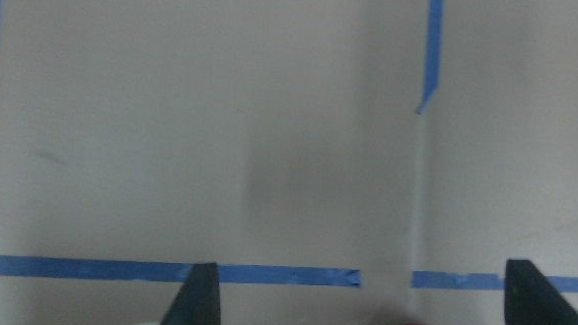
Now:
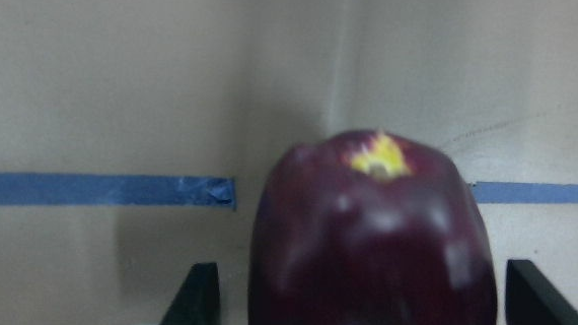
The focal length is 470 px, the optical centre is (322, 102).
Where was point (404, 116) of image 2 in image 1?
[463, 230]
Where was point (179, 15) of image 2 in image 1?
[329, 177]
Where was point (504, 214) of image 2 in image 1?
hidden
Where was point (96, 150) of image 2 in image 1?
[287, 253]
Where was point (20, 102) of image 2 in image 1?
[252, 227]
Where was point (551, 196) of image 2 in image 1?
out of view
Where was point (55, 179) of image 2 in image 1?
[267, 269]
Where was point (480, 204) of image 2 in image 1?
hidden
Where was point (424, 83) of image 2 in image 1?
[475, 208]
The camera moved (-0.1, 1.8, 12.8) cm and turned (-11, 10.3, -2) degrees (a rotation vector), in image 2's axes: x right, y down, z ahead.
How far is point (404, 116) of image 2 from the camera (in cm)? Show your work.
Same point in image 1: (463, 230)
Lens distortion: small
Without the rotation = (463, 230) rotated by (11, -10.3, 2) degrees = (369, 137)
Shift in x = 369 - 404 = -35 px
Pixels from centre = 369 - 322 = 47 px
Depth = (focal length * move right - pixels from centre * move ahead) / shift = (470 * (-0.1) - 47 * 12.8) / (-35) = (-47 - 601.6) / (-35) = -648.6 / (-35) = 18.5 cm
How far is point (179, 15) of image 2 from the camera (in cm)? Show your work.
Same point in image 1: (329, 177)
Lens distortion: small
Without the rotation = (329, 177) rotated by (11, -10.3, 2) degrees = (243, 85)
Shift in y = 85 - 15 = 70 px
Pixels from centre = 85 - 102 = -17 px
Depth = (focal length * move down - pixels from centre * move ahead) / shift = (470 * 1.8 - (-17) * 12.8) / 70 = (846 - (-217.6)) / 70 = 1063.6 / 70 = 15.2 cm
